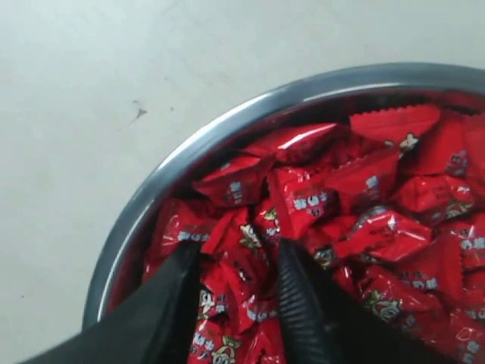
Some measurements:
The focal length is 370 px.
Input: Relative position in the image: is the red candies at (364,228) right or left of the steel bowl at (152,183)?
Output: right
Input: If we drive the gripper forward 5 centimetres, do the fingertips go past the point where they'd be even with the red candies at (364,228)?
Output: yes
